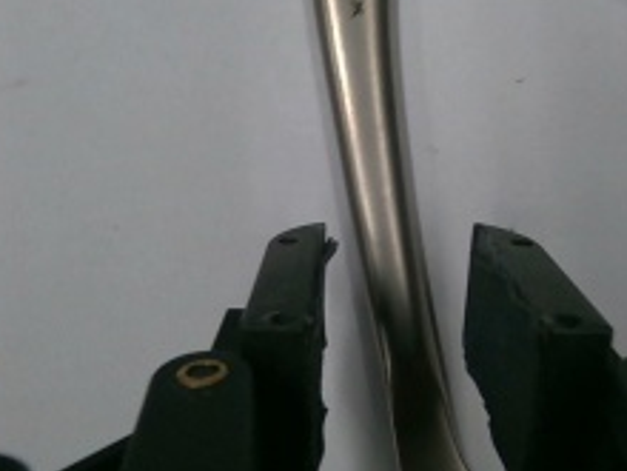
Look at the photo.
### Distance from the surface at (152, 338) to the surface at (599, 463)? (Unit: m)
0.086 meters

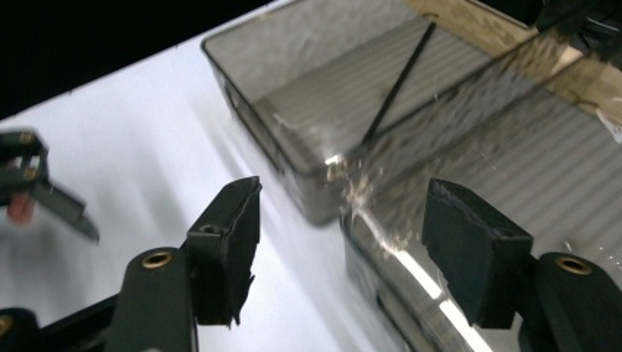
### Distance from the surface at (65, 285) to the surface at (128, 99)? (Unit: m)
0.194 meters

